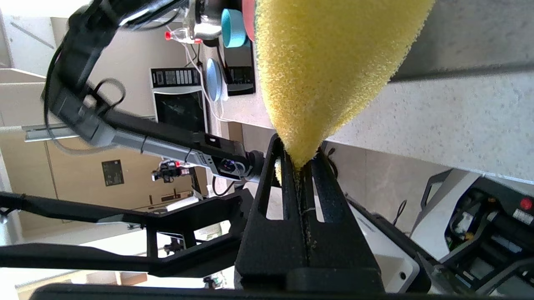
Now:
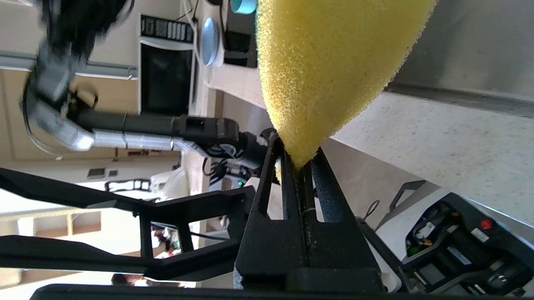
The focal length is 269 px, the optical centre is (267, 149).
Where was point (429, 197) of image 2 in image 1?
[458, 186]
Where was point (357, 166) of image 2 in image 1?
[382, 170]
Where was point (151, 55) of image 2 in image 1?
[165, 102]
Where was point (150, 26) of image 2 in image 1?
[160, 77]
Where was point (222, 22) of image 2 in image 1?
[221, 59]
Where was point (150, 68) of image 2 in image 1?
[166, 114]
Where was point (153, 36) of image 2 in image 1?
[164, 85]
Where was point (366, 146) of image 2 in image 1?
[357, 138]
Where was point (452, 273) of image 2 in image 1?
[502, 264]
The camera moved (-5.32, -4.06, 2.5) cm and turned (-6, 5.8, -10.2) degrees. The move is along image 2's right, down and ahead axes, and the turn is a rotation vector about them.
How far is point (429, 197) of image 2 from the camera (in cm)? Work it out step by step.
Match in image 1: (458, 186)
Lens distortion: small
With the camera's turn undone = (458, 186) rotated by (6, -5.8, 10.2) degrees = (411, 185)
Shift in x = 411 - 429 = -18 px
Pixels from centre = 411 - 267 = 144 px
Depth = (focal length * move right - pixels from centre * move ahead) / shift = (269 * (-5.32) - 144 * 2.5) / (-18) = (-1431.08 - 360) / (-18) = -1791.08 / (-18) = 99.5 cm
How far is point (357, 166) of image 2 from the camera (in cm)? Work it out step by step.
Match in image 1: (382, 170)
Lens distortion: small
With the camera's turn undone = (382, 170) rotated by (6, -5.8, 10.2) degrees = (348, 158)
Shift in x = 348 - 357 = -9 px, too small to triangulate
Estimated depth ≈ 167.4 cm
